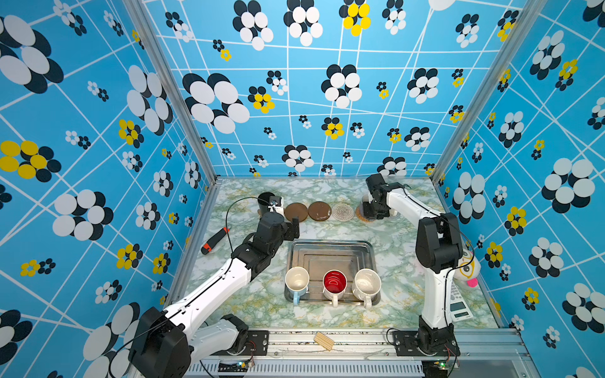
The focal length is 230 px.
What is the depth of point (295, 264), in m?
0.933
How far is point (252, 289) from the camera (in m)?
0.873
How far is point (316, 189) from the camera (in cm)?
118.9
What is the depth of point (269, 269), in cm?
91.6
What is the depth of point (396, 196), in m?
0.704
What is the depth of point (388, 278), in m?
0.893
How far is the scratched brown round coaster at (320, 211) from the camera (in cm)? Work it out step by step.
Edge pixels: (308, 211), (331, 211)
True size ~ 10.7 cm
Apparent size = 331 - 308 = 23 px
Distance from the camera = focal length * true size / apparent size = 230 * 10.7 / 23 = 107.0 cm
